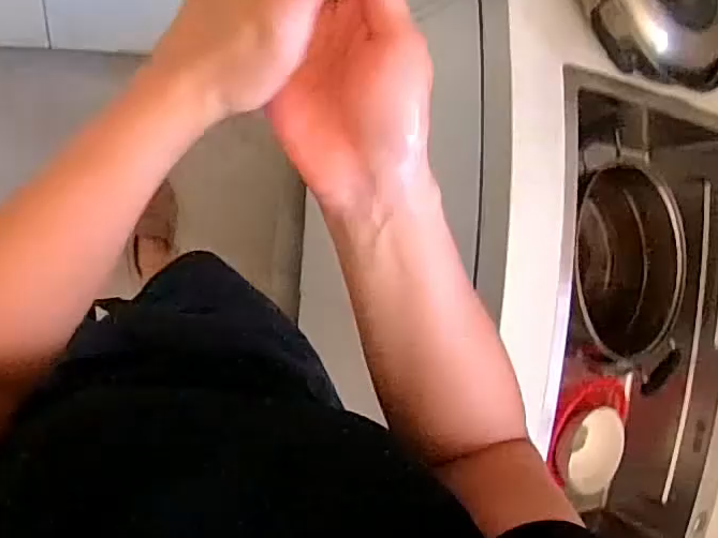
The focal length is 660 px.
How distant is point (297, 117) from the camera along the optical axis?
29.7 centimetres

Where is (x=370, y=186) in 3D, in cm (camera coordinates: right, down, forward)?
(0.6, -3.6, 29.4)

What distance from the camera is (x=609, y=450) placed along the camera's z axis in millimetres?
957

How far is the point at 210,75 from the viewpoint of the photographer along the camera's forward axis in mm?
251

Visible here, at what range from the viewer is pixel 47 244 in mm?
282

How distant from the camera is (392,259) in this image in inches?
12.34

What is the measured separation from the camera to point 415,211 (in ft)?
0.995

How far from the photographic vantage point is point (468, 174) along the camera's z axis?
2.427 ft

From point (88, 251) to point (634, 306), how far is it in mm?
827

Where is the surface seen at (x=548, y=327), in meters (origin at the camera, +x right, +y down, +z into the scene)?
(0.207, 0.061, 0.686)

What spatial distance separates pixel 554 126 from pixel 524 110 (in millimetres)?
44

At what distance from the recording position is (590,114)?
827 millimetres

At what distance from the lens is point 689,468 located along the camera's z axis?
89.7cm

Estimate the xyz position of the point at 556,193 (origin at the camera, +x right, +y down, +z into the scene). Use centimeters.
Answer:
(21.7, -7.7, 68.4)
